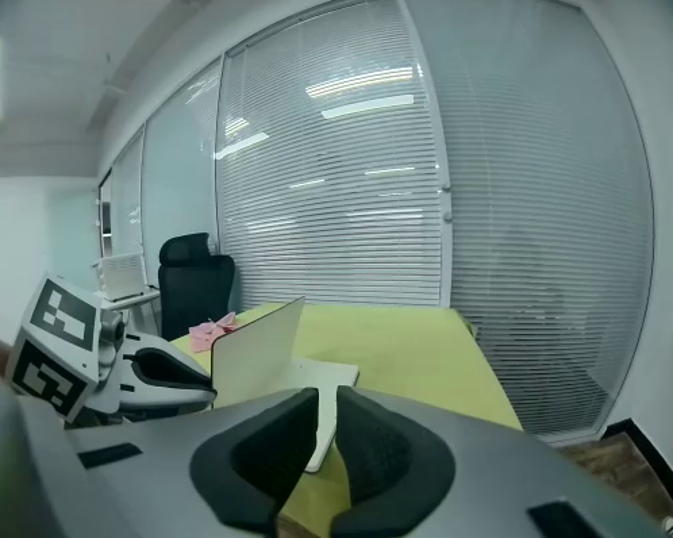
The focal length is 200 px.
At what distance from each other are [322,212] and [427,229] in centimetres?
39.8

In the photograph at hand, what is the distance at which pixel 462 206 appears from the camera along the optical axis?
2.099 feet

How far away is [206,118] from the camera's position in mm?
969

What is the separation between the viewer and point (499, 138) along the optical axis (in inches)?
21.89

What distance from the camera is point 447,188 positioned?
62.6 cm

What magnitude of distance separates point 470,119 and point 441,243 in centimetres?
48.7

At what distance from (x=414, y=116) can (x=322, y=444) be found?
93.6 centimetres

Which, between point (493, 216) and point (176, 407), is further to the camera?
point (493, 216)

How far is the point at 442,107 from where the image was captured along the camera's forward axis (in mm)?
609

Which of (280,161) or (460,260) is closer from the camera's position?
(460,260)

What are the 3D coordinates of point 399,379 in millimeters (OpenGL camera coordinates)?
(107, -185, -308)

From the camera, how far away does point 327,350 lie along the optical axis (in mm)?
426

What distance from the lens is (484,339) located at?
647 millimetres

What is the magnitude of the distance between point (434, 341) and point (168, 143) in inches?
76.58

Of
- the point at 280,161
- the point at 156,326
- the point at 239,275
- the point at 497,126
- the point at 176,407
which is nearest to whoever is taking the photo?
the point at 176,407

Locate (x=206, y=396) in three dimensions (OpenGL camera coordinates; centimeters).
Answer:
(-13.3, -12.8, -16.2)

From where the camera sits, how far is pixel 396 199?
2.288ft

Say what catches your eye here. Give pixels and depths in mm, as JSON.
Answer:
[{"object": "raised cover", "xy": [256, 348], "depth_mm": 250}, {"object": "notebook", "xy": [325, 377], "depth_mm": 310}]
